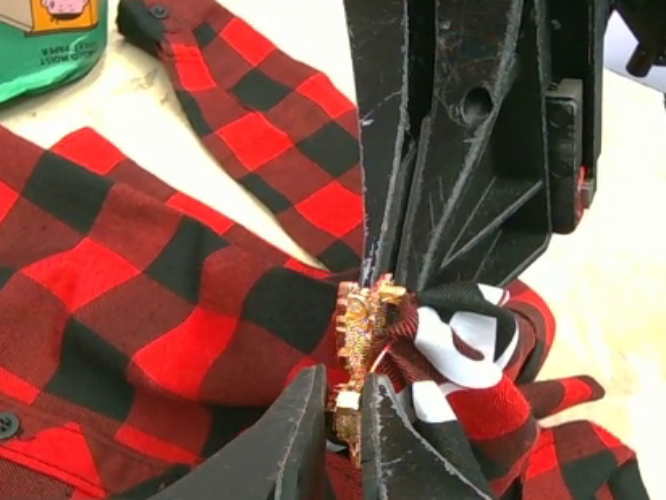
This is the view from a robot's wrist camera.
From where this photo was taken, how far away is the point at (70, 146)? Estimated at 38.6 cm.
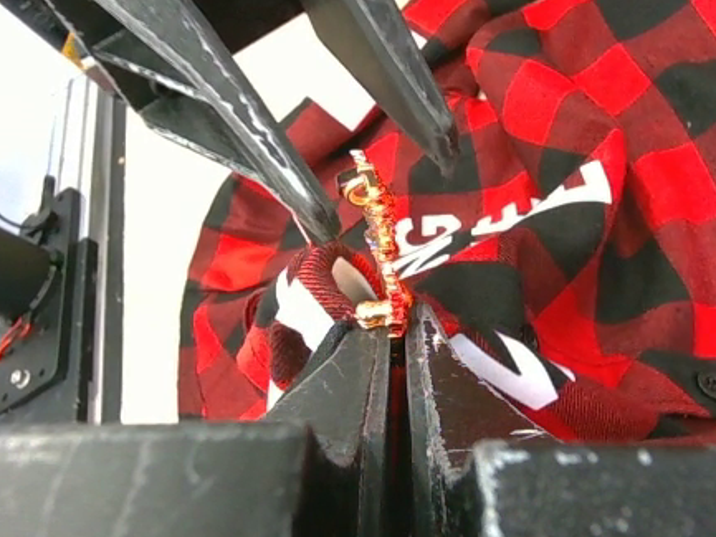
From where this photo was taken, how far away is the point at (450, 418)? Estimated at 8.1 cm.
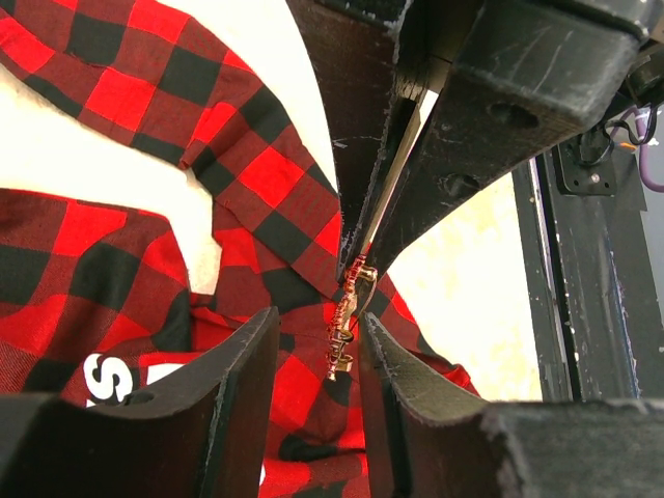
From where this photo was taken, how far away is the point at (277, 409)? Estimated at 23.5 cm.
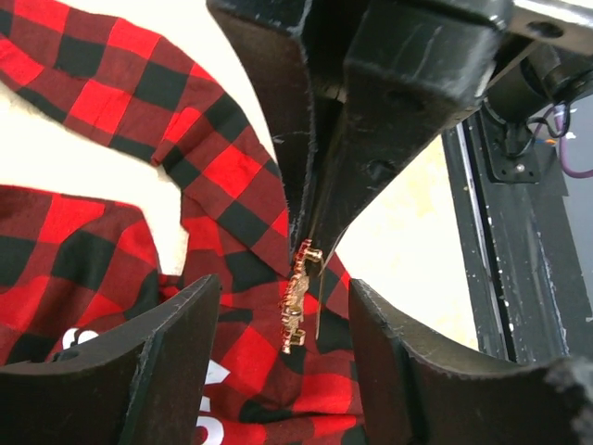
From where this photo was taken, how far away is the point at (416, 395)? Estimated at 6.4 cm.
